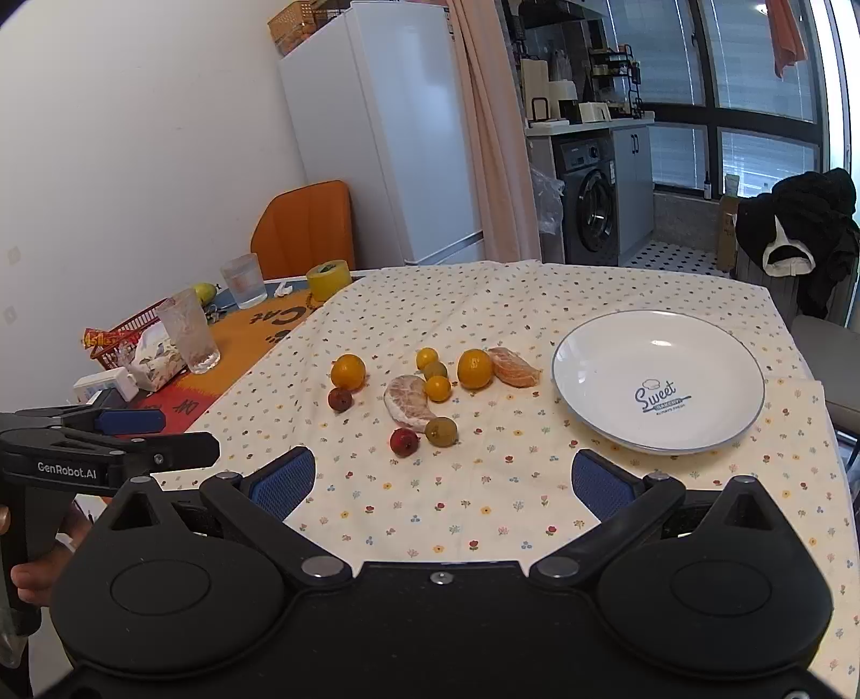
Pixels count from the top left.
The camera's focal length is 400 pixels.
Looking at this photo, what's the depth of the red basket seen at 121,334?
A. 917 millimeters
B. 608 millimeters
=> B. 608 millimeters
How wide does the hand have to open to take the pale peeled wedge seen at 407,403?
A. 9 millimeters
B. 19 millimeters
C. 42 millimeters
D. 90 millimeters
=> C. 42 millimeters
Estimate the camera's range to the white plate seen at 592,350.
A. 391 millimeters
B. 735 millimeters
=> A. 391 millimeters
Distance, the pale peeled wedge seen at 407,403 to the peeled orange segment seen at 515,368?
A. 30 millimeters
B. 15 millimeters
C. 112 millimeters
D. 58 millimeters
=> C. 112 millimeters
